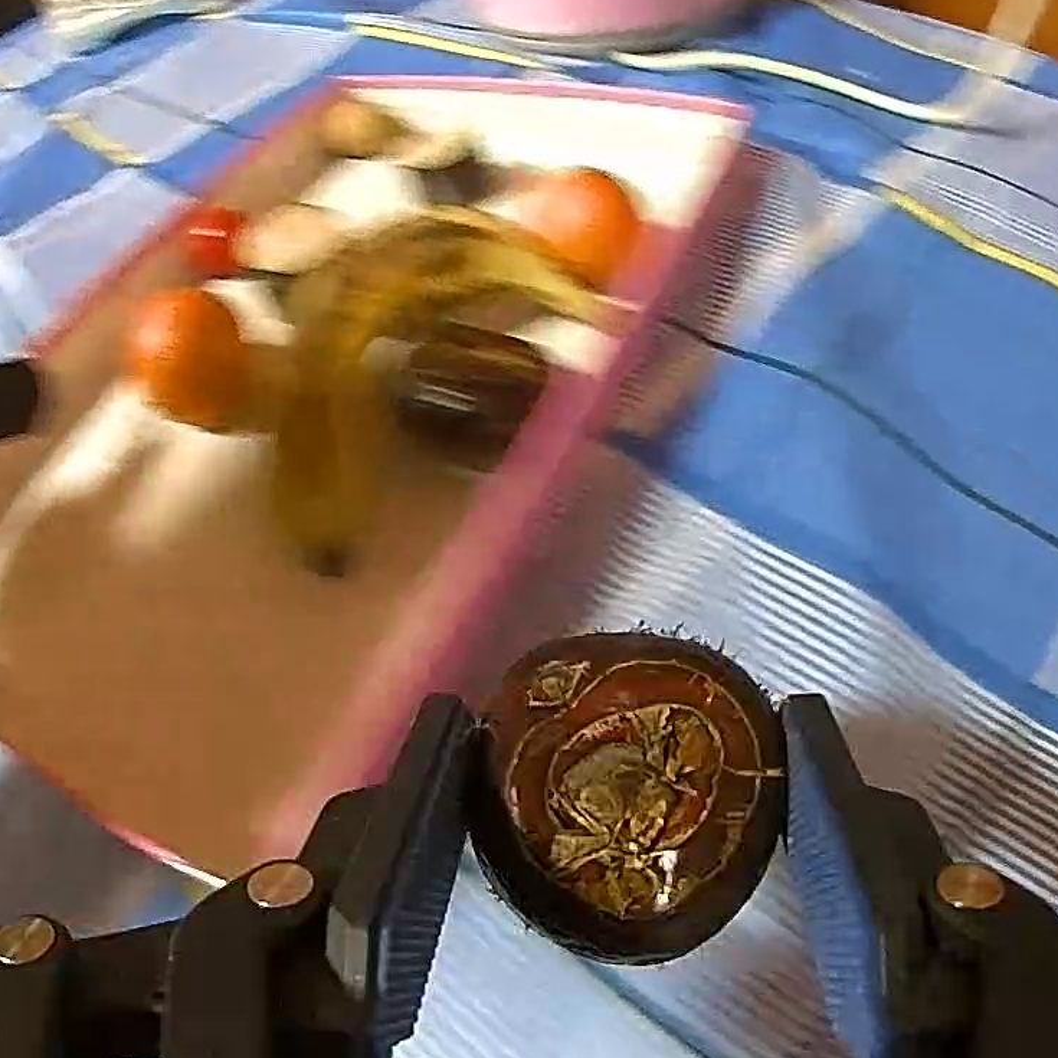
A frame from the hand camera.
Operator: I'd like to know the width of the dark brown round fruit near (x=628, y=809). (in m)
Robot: 0.037 m
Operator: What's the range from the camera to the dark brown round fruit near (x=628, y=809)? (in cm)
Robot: 9.7 cm
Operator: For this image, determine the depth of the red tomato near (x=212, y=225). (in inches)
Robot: 11.7 in
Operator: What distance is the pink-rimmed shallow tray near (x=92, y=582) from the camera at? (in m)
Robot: 0.221 m
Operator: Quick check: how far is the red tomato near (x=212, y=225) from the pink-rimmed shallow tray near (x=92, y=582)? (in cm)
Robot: 14.7 cm
